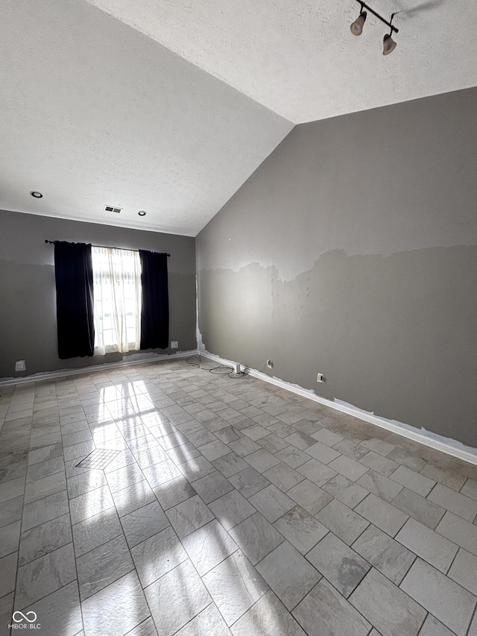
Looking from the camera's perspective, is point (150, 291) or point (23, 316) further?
point (150, 291)

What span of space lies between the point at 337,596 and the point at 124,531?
1.10 metres

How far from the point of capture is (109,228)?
440 cm

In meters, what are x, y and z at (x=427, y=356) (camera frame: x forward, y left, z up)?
(2.16, -1.60, -0.33)

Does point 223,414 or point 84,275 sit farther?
point 84,275

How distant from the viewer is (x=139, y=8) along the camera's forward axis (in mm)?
1725

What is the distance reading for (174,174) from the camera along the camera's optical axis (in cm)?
345

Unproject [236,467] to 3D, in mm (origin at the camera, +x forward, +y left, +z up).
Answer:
(1912, 14, -1122)

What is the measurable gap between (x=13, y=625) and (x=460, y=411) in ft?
9.43

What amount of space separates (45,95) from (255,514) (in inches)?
143

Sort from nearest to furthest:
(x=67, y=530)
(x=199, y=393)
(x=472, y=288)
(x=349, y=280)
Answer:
(x=67, y=530), (x=472, y=288), (x=349, y=280), (x=199, y=393)

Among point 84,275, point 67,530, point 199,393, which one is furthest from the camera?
point 84,275

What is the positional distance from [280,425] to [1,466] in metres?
2.32

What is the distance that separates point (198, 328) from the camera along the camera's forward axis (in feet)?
18.0

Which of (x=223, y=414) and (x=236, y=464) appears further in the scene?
(x=223, y=414)

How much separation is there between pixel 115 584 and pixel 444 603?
1.42m

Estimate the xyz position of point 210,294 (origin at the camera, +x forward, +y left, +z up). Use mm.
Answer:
(4930, 540, 461)

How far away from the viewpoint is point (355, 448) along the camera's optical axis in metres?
2.14

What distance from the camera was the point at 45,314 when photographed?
391 centimetres

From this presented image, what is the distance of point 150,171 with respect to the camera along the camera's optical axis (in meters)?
3.31

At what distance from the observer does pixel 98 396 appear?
3307 millimetres

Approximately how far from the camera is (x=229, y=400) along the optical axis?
314 cm

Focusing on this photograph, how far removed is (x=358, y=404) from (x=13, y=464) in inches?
121
